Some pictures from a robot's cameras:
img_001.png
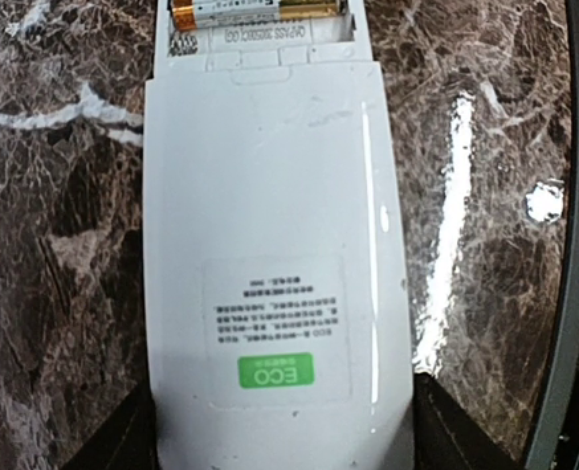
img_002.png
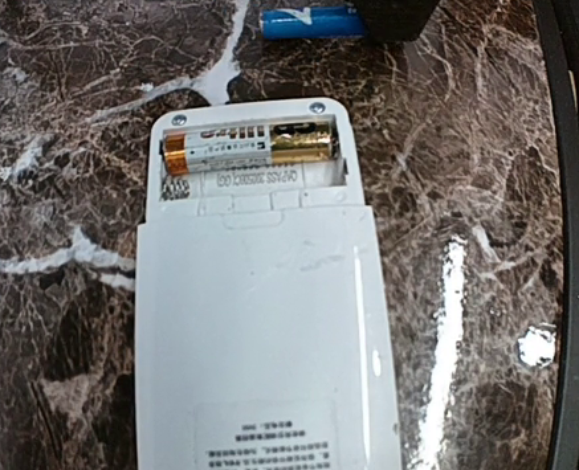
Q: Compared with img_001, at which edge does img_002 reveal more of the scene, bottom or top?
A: top
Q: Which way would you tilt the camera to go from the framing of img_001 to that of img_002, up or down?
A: up
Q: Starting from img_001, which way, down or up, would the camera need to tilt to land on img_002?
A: up
